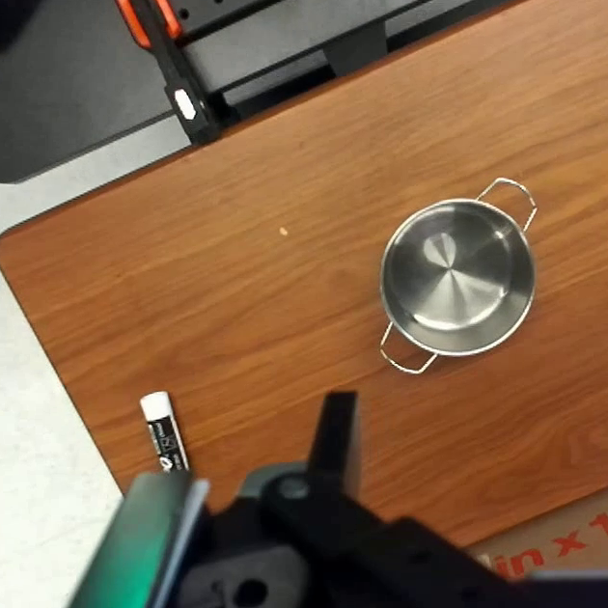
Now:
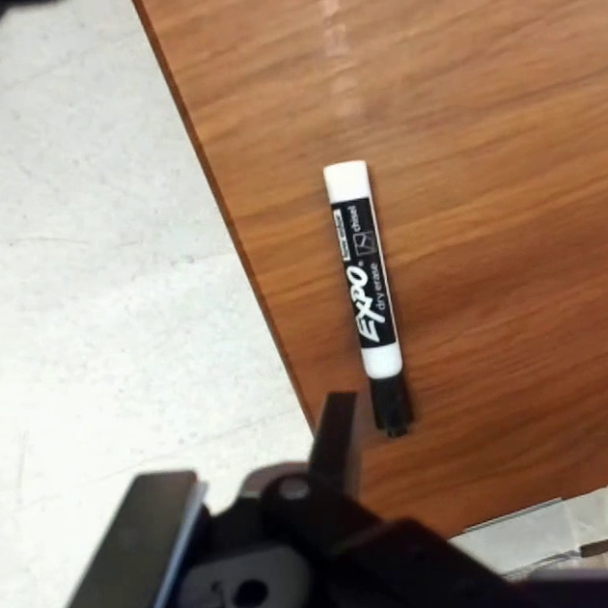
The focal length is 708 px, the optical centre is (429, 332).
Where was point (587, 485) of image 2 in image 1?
hidden
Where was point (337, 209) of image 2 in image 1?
[148, 424]
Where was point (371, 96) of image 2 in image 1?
[166, 351]
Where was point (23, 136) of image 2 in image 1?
out of view
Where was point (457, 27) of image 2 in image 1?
[214, 310]
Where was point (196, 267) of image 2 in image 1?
hidden
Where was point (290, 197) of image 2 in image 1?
[122, 412]
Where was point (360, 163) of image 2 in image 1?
[160, 396]
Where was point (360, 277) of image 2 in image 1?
[166, 463]
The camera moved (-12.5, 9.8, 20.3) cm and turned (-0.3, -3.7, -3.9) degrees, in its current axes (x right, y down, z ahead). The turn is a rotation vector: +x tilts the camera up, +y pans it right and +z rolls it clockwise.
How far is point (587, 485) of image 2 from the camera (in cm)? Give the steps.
Match in image 1: hidden, so can't triangulate
Depth ≈ 32.0 cm
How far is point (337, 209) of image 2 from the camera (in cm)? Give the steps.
Match in image 1: (148, 424)
Lens distortion: small
Without the rotation = (148, 424) rotated by (0.3, 3.7, 3.9) degrees = (194, 401)
Disparity in y = 401 - 209 = 192 px
Pixels from centre = 401 - 332 = 69 px
Depth = (focal length · move down - pixels from centre · move ahead) / disparity = (708 · 9.8 - 69 · 20.3) / 192 = (6938.4 - 1400.7) / 192 = 5537.7 / 192 = 28.8 cm
